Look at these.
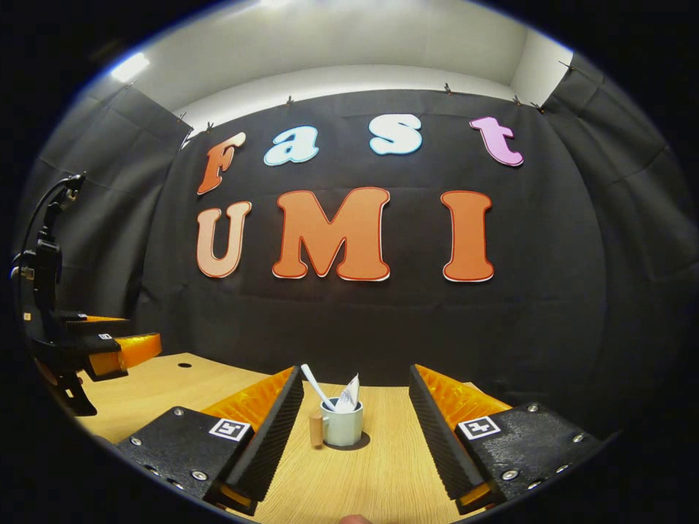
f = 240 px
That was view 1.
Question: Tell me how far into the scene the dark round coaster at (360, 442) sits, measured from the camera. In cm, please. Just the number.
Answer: 28

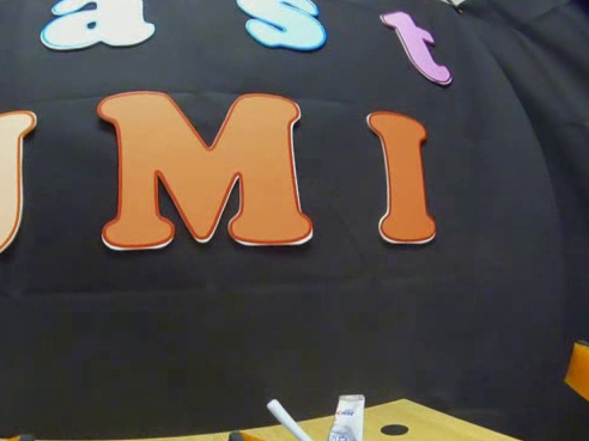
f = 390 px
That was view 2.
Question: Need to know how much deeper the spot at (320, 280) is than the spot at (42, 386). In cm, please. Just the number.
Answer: 23

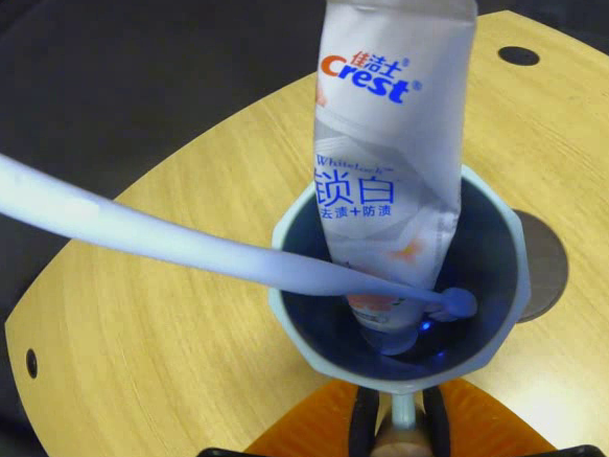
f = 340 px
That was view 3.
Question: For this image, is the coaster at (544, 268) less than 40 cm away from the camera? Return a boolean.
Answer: true

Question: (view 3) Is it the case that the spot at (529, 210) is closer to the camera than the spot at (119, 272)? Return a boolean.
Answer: true

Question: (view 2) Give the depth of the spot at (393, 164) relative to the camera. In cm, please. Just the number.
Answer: 84

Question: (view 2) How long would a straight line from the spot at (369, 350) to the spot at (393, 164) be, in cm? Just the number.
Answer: 44

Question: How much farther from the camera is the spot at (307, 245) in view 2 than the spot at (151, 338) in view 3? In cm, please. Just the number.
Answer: 41

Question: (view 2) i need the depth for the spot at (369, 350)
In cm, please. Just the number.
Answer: 72

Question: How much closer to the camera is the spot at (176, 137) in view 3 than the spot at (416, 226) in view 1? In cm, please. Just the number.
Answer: 21

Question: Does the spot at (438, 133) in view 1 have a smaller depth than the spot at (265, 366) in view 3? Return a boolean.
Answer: false

